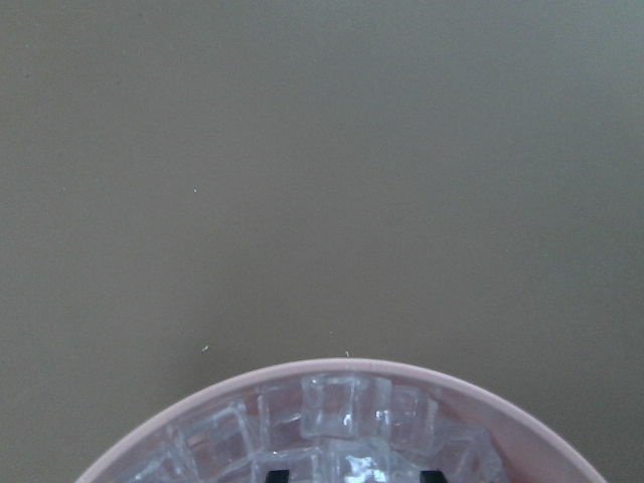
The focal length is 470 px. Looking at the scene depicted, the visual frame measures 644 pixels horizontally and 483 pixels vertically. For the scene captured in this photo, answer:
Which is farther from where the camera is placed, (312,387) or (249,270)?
(249,270)

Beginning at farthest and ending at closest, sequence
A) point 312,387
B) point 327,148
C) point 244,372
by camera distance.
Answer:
point 327,148 → point 244,372 → point 312,387

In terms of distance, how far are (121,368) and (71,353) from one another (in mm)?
25

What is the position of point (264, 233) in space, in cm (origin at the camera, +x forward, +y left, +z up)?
(23.8, 3.0, 0.5)

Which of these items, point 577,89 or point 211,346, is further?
point 577,89

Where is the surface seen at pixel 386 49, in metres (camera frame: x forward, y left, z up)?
(0.258, -0.035, 0.107)

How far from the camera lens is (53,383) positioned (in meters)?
0.221

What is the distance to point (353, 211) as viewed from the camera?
9.52 inches

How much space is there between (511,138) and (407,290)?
10.1 centimetres

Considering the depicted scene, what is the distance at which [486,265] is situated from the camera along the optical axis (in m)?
0.241

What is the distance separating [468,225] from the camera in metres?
0.244

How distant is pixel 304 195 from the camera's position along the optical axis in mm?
242

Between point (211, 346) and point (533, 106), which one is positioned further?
point (533, 106)

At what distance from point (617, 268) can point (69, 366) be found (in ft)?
0.915

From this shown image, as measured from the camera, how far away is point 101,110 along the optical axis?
244mm

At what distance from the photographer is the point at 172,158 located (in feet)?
0.794

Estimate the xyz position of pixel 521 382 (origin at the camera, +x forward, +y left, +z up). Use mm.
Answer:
(232, -99, -69)

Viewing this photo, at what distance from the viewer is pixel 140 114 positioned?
24.5cm

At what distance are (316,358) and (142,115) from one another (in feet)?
0.506

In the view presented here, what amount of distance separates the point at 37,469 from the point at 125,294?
0.088 meters

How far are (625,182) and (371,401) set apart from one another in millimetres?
195

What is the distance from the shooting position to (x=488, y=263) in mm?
241

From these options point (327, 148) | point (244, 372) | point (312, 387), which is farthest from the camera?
point (327, 148)
